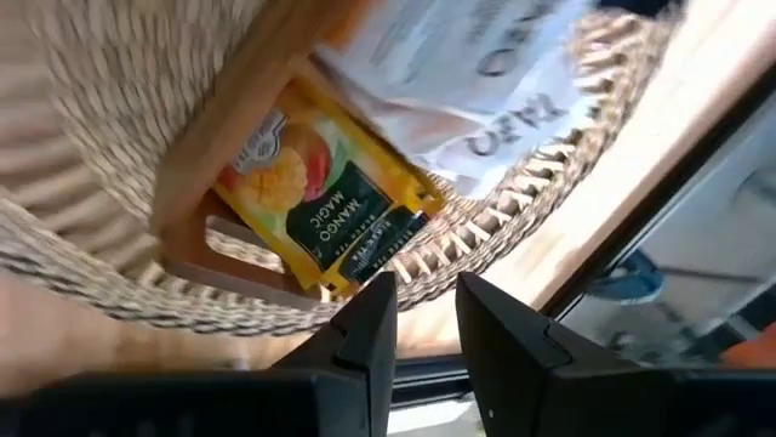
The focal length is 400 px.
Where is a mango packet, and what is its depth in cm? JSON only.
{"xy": [332, 198], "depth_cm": 15.2}
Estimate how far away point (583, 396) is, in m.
0.050
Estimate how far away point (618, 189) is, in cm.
34.8
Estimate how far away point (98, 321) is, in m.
0.237
